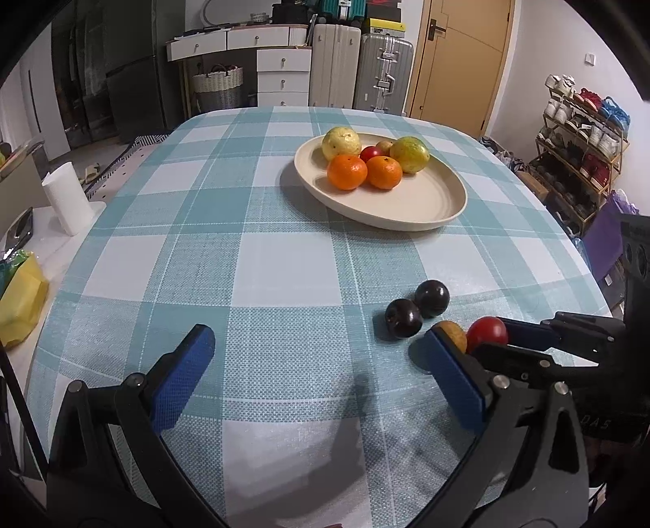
What's the distance to the spot at pixel x=352, y=301 from the camera position? (in m) Digits only.
0.192
Report the depth value at the spot at pixel x=518, y=301. (in m) Digits only.
0.201
Estimate the camera's range to the spot at pixel x=511, y=192. (in m) Digits only.
0.365
Distance of the spot at pixel x=159, y=156 from the lens? (in m) Digits only.
0.348
depth check: the spot at pixel x=274, y=45 beyond the spot at pixel x=458, y=133? Yes or no?
Yes
Depth reading at the spot at pixel x=315, y=217? (in m) Digits only.
0.256
How far is it from the spot at pixel x=315, y=217 over to the spot at pixel x=274, y=45? (in m) Digits only.
1.795
